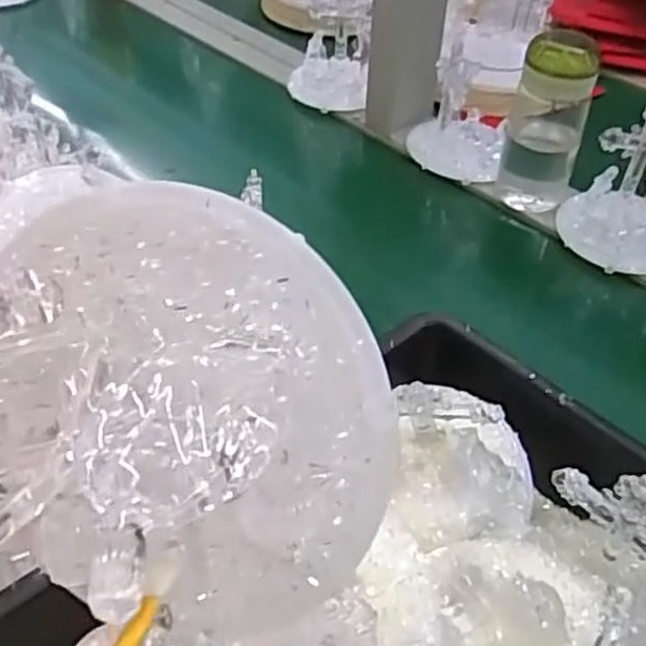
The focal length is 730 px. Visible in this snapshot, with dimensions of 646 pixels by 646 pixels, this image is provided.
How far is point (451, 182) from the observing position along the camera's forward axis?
80.1 centimetres

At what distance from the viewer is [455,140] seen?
810 mm

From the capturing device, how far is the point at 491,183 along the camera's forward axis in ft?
2.604

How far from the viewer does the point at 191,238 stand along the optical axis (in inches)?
7.56

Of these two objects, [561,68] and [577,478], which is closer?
[577,478]

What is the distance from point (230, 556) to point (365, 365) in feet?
0.226

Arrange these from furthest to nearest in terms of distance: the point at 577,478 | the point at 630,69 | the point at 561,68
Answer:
the point at 630,69
the point at 561,68
the point at 577,478

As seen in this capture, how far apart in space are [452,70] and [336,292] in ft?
2.285

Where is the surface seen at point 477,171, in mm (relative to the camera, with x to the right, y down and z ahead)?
(169, -165, 797)

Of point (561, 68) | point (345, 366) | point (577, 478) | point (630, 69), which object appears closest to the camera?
point (345, 366)

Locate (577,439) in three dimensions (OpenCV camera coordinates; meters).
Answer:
(0.161, 0.074, 0.453)

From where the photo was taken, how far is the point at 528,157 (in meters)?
0.787

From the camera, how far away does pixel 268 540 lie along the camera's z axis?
196mm

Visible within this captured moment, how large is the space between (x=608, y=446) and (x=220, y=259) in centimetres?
33.3

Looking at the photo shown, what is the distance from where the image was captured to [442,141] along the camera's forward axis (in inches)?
32.36

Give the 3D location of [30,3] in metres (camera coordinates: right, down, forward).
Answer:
(-0.461, -0.505, 1.193)

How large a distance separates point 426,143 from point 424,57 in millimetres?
107

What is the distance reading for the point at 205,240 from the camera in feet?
0.627

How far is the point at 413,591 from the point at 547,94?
51.8 centimetres

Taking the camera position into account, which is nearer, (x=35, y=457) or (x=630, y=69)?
(x=35, y=457)

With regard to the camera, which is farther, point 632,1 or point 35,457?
point 632,1

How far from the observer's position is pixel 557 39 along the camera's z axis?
67.0cm

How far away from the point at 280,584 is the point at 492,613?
8.12 inches
